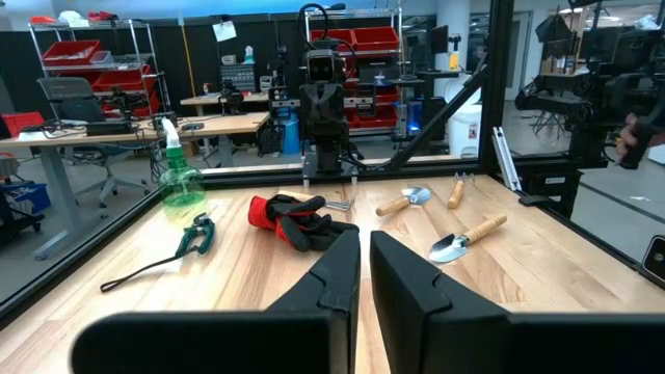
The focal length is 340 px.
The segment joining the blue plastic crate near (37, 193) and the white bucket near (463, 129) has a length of 4.180m.
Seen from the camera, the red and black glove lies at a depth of 0.484m.
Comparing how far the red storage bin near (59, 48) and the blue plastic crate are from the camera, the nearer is the blue plastic crate.
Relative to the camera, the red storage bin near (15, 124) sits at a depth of 2.120m.
